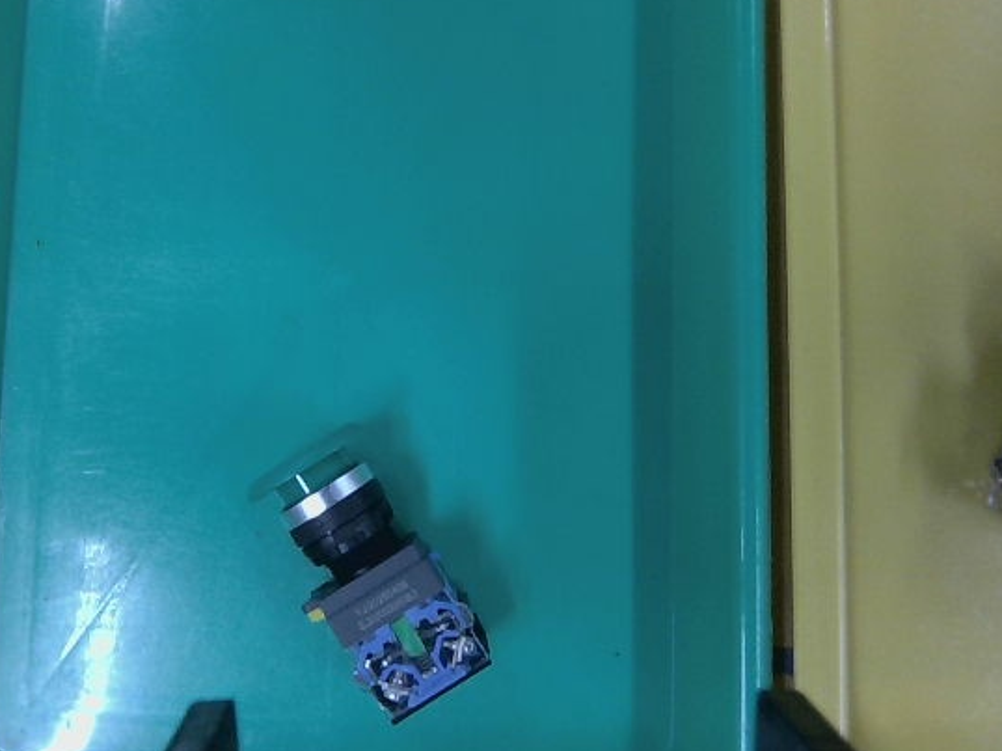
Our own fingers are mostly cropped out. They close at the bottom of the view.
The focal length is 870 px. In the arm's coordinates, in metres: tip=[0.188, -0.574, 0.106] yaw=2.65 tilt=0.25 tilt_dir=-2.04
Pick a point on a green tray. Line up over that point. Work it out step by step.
Green tray: pixel (243, 209)
Going straight down, the gripper lands at: (474, 654)
Offset right in the image ≈ -0.069 m
Offset up in the image ≈ 0.137 m
Image right, in the arm's axes = (cos(yaw), sin(yaw)) = (cos(2.65), sin(2.65)) = (-0.882, 0.472)
Image up, in the arm's axes = (-sin(yaw), cos(yaw)) = (-0.472, -0.882)
Move = offset right · image right + offset up · image up = -0.069 · (-0.882, 0.472) + 0.137 · (-0.472, -0.882) = (-0.004, -0.153) m
Target = tip + move = (0.188, -0.574) + (-0.004, -0.153) = (0.184, -0.727) m
Distance to move = √((-0.004)² + (-0.153)²) = 0.153 m
Lined up already (within 0.02 m)? 0.153 ≥ 0.02, so no
